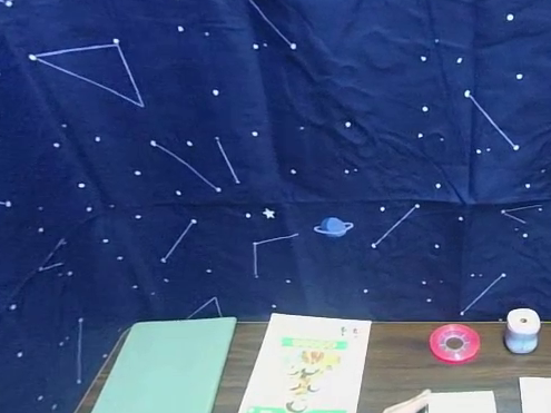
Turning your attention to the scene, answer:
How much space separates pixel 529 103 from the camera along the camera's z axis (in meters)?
0.57

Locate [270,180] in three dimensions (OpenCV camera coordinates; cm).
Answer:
(-0.4, -3.5, 70.3)

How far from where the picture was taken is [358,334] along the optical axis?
0.76 meters

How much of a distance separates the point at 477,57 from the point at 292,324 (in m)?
0.47

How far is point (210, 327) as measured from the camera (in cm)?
81.7

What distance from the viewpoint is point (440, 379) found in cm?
67.8

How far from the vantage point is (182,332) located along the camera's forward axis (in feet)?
2.68

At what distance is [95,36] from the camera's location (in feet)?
2.06

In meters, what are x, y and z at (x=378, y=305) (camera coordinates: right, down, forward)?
(0.146, 0.160, 0.780)

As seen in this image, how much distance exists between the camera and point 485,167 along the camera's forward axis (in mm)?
622

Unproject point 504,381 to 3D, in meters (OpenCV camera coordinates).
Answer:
(0.293, 0.254, 0.651)

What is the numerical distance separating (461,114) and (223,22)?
27.0 centimetres

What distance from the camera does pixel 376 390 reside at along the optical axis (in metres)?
0.68

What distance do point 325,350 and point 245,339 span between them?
0.399 feet

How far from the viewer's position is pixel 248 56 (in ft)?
2.02
